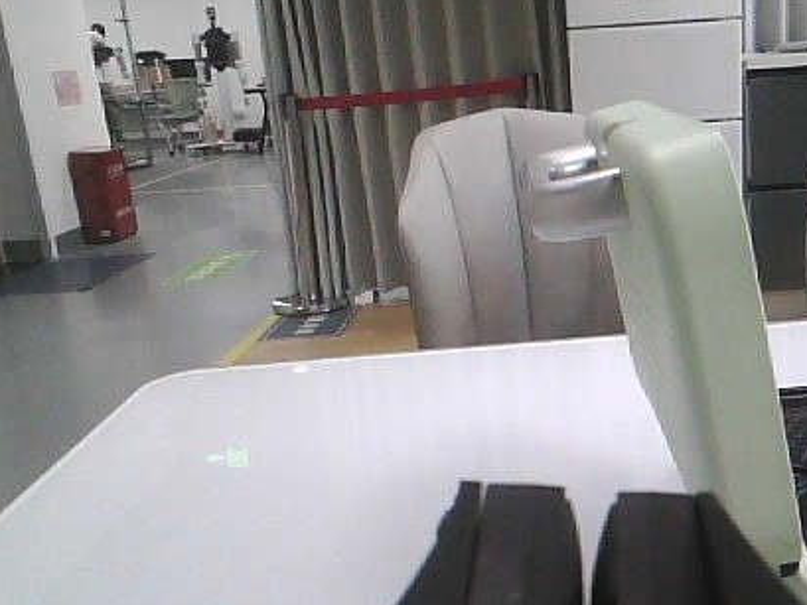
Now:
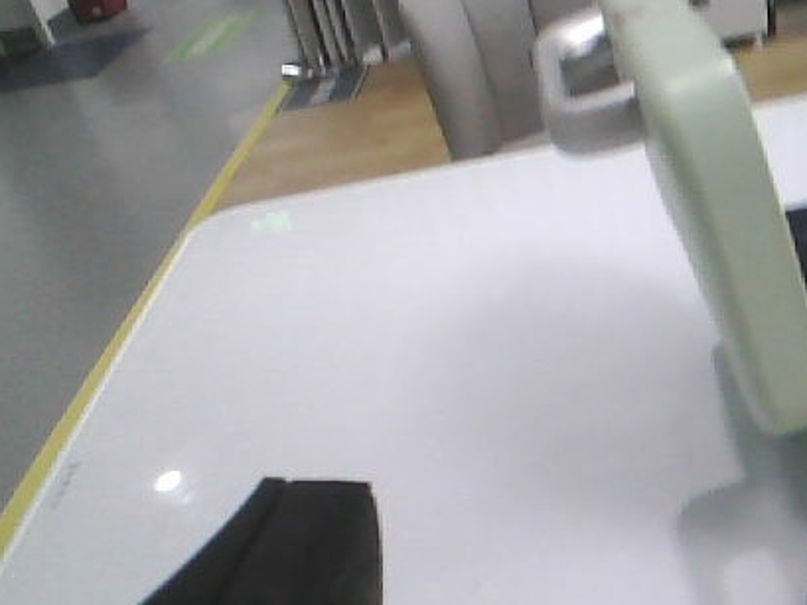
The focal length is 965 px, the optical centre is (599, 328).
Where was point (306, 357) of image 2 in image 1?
[229, 511]
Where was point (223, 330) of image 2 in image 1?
[147, 480]
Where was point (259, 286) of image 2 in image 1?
[196, 443]
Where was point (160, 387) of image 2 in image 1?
[63, 529]
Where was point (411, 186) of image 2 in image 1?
[375, 367]
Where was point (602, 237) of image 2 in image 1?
[563, 423]
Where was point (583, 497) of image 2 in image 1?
out of view
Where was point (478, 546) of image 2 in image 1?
out of view
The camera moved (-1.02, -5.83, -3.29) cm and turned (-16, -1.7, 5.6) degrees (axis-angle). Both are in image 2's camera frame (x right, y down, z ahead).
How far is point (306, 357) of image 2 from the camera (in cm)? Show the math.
Same point in image 1: (229, 511)
Lens distortion: small
Corrected for the turn = (229, 511) rotated by (16, 1.7, -5.6) degrees = (274, 272)
Parallax in y = 272 - 357 = -85 px
Pixels from centre = 272 - 328 = -56 px
Depth = (focal length × move down - pixels from centre × move ahead) / parallax = (965 × (-5.83) - (-56) × (-3.29)) / (-85) = (-5625.95 - 184.24) / (-85) = -5810.19 / (-85) = 68.4 cm
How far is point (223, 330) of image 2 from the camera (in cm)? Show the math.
Same point in image 1: (147, 480)
Lens distortion: small
Corrected for the turn = (147, 480) rotated by (16, 1.7, -5.6) degrees = (190, 250)
Parallax in y = 250 - 330 = -80 px
Pixels from centre = 250 - 328 = -78 px
Depth = (focal length × move down - pixels from centre × move ahead) / parallax = (965 × (-5.83) - (-78) × (-3.29)) / (-80) = (-5625.95 - 256.62) / (-80) = -5882.57 / (-80) = 73.5 cm
